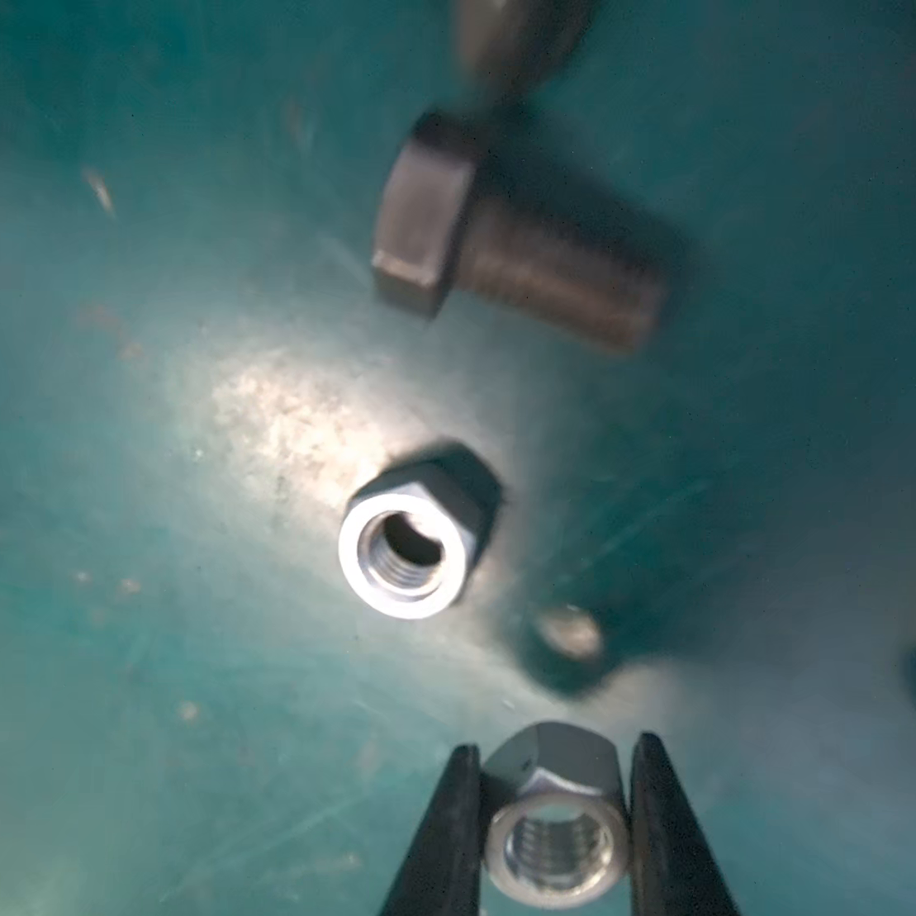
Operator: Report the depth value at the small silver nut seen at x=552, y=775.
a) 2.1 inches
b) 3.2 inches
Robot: b)
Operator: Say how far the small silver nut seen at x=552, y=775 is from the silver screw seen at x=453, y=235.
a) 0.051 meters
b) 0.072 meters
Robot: b)
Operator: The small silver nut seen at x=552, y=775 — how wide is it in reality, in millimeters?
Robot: 20 millimeters
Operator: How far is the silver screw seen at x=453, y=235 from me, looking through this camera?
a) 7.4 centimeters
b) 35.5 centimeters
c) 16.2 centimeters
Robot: a)
